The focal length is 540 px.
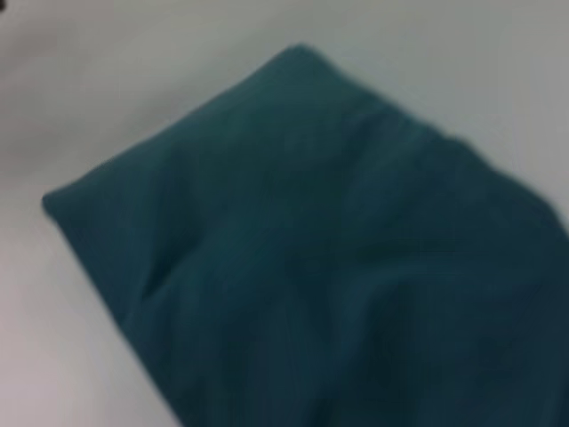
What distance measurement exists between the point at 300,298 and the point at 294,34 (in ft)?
0.740

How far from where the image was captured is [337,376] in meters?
0.262

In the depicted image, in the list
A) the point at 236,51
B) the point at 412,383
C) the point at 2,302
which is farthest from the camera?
the point at 236,51

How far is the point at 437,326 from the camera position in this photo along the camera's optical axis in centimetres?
27.0

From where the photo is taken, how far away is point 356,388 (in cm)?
25.9

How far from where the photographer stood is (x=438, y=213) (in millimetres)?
307

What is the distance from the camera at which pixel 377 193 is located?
31.9cm

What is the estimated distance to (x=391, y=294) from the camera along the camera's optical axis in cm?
28.1

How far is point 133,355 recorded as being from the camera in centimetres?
28.6

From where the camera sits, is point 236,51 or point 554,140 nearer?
point 554,140

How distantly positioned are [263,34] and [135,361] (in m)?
0.265

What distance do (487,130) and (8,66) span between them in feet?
1.237

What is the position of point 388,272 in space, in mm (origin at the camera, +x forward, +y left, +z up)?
(289, -53, -31)

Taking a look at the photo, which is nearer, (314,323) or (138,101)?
(314,323)

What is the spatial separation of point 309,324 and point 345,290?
0.087ft

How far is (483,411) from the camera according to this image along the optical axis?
9.68 inches

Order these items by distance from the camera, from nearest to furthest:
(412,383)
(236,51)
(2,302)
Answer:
(412,383)
(2,302)
(236,51)

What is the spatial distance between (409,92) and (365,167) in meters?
0.072

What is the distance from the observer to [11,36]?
1.542ft

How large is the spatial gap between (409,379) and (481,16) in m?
0.278

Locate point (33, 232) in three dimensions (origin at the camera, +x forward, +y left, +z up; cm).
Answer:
(34.7, 16.4, -1.1)

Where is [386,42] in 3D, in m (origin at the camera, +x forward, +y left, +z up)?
(0.398, -0.071, 0.127)
